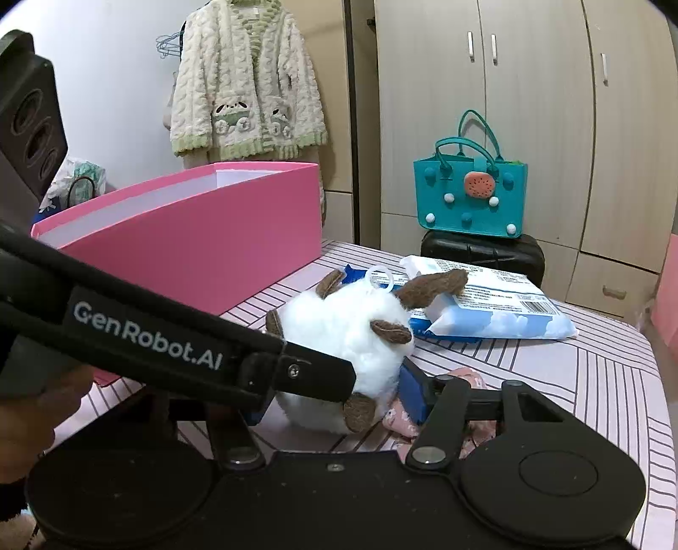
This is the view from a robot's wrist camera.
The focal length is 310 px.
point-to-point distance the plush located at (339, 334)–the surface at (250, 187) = 17.7 cm
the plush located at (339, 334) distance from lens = 13.1 cm
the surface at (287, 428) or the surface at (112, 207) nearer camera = the surface at (287, 428)
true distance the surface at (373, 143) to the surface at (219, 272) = 117.7 cm
